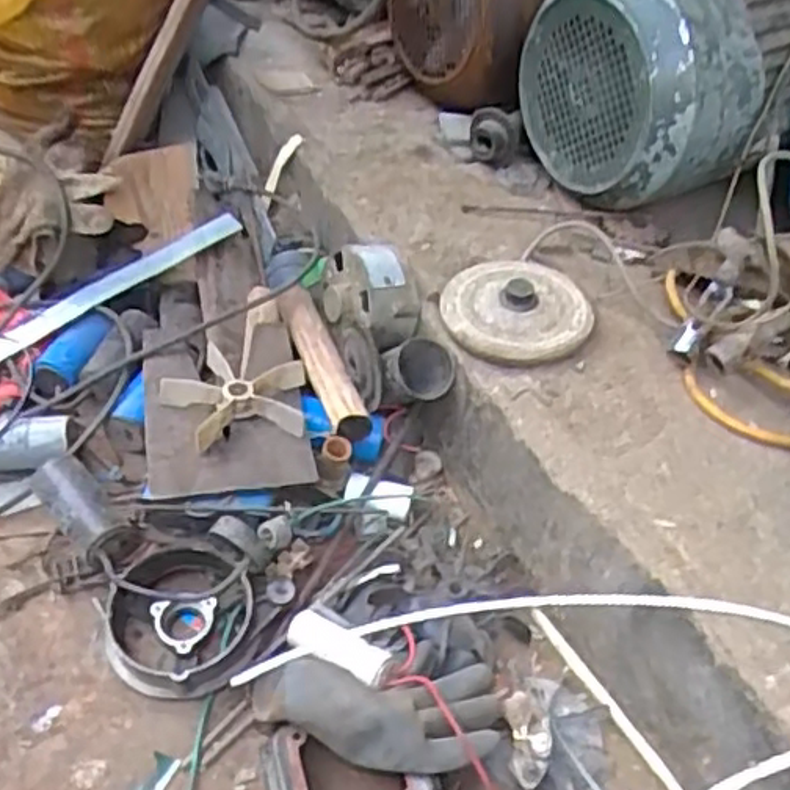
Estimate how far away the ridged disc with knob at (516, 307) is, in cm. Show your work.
Opposite edges: (438, 310), (595, 311)
Actual size: about 15.2 cm
Size in the image = sqrt((595 - 438)^2 + (311 - 310)^2) = 157 px
Focal length: about 910 px
Depth = focal length * actual size / size in the image = 910 * 15.2 / 157 = 88.1 cm
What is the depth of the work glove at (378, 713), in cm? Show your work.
Opposite edges: (252, 707), (504, 715)
Actual size: about 19.0 cm
Size in the image = sqrt((504 - 252)^2 + (715 - 707)^2) = 252 px
Depth = focal length * actual size / size in the image = 910 * 19.0 / 252 = 68.6 cm
